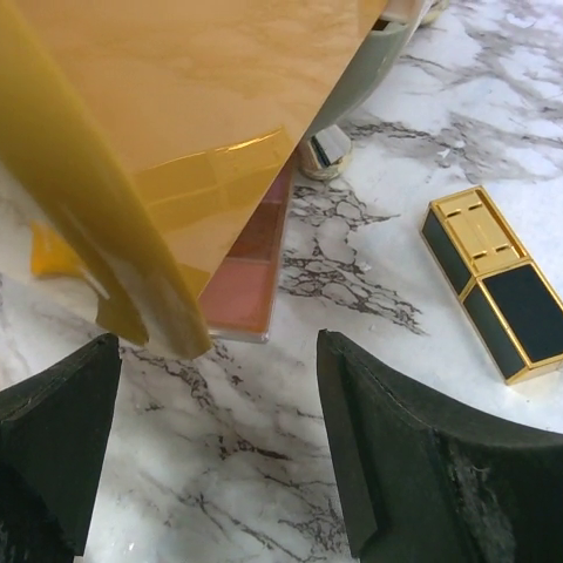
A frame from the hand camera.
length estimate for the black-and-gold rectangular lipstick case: 0.076 m
